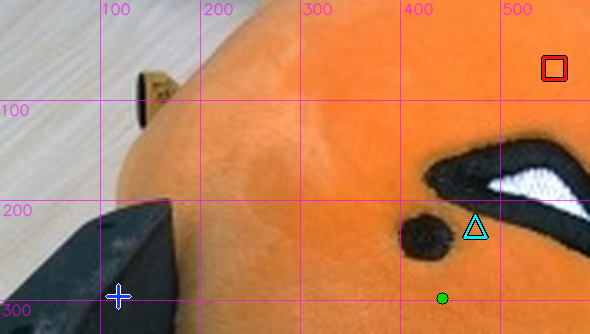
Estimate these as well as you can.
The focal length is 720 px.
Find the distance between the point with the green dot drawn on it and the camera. about 0.083 metres
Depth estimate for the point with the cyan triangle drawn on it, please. about 0.087 metres
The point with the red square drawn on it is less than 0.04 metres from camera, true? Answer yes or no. no
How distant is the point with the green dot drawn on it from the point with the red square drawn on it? about 0.037 metres
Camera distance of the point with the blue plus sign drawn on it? about 0.074 metres
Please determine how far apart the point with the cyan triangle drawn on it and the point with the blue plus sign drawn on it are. about 0.042 metres
